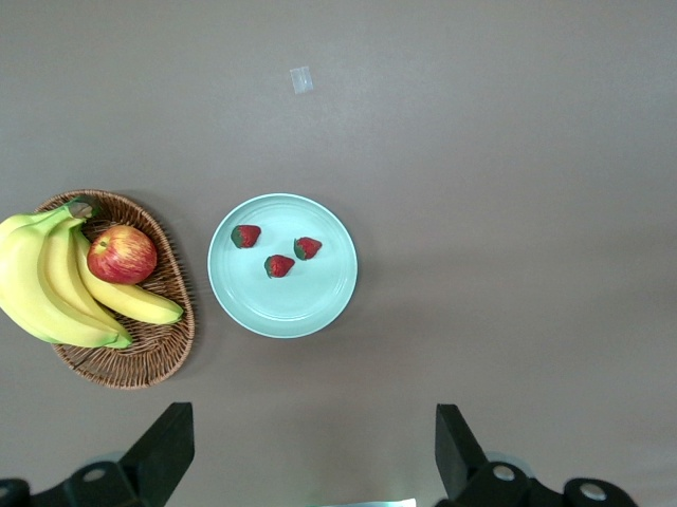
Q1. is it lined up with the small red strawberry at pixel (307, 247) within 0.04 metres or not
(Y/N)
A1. N

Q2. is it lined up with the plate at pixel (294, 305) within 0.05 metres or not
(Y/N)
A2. N

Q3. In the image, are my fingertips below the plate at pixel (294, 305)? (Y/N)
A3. Y.

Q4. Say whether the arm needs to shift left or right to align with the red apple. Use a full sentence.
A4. With respect to the fingers, the red apple is located on the left.

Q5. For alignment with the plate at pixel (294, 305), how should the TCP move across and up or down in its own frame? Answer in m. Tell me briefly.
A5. Go 0.057 metres to the left and 0.041 metres down.

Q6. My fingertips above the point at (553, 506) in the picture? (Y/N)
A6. Y.

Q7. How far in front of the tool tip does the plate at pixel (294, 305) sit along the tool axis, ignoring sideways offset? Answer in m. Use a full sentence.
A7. The gripper's remaining advance to be level with the plate at pixel (294, 305) is 0.410 metres.

